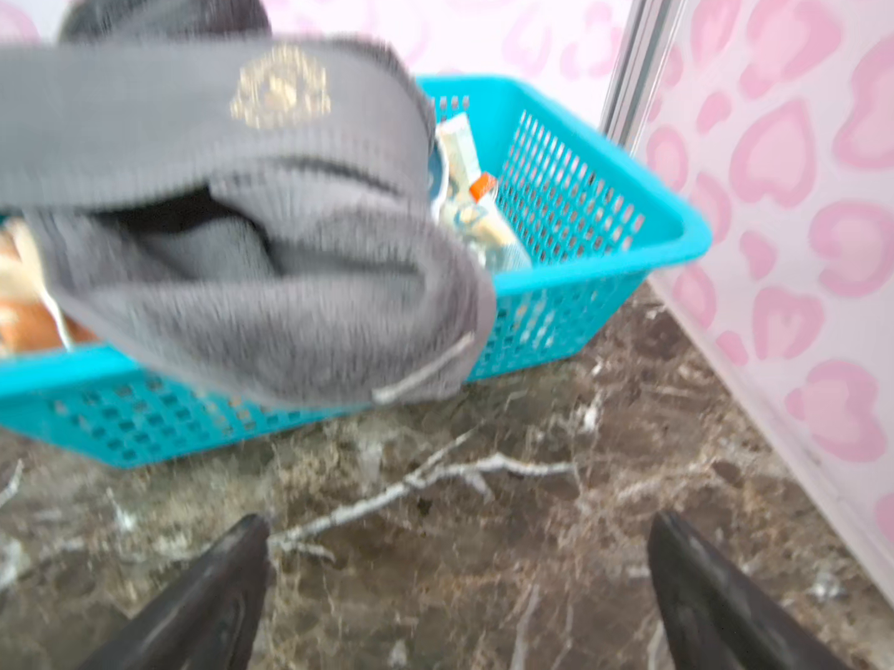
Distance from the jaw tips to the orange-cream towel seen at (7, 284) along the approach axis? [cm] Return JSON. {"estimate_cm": 10.2}
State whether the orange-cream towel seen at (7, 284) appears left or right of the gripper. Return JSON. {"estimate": "left"}
